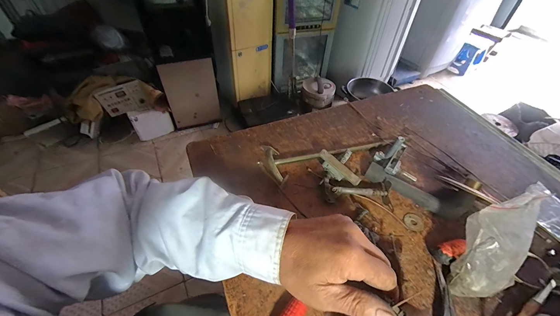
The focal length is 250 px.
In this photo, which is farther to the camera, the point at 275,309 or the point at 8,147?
the point at 8,147

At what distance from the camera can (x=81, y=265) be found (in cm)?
23.5

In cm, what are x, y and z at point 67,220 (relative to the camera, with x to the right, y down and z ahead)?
(-20.6, 6.1, 24.1)

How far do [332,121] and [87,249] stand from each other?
0.428 m

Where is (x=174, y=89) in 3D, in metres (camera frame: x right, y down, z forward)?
(-0.562, -0.360, 1.317)

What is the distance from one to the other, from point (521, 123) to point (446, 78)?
3.039ft

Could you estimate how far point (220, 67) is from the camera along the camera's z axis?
153.3 cm

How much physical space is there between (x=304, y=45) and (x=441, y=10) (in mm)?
1029

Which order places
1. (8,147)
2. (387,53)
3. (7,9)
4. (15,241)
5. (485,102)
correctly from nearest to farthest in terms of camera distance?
(15,241)
(7,9)
(8,147)
(387,53)
(485,102)

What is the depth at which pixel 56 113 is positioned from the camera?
128.7 centimetres

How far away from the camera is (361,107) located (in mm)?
540

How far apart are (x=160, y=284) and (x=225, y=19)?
47.84 inches

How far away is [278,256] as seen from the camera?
0.785ft

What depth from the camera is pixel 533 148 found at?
1422 mm

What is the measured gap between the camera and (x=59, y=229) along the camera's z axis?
0.765 feet

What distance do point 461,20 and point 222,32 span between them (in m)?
1.935

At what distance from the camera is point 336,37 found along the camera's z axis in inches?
63.72

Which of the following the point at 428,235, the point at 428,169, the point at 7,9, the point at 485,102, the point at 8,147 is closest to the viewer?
the point at 428,235

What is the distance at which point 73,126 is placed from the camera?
1339 mm

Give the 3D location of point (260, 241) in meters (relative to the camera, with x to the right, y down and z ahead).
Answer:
(-0.019, 0.083, 0.247)

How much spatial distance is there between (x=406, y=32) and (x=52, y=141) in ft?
7.432

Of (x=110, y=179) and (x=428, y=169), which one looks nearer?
(x=110, y=179)

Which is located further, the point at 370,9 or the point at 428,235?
the point at 370,9
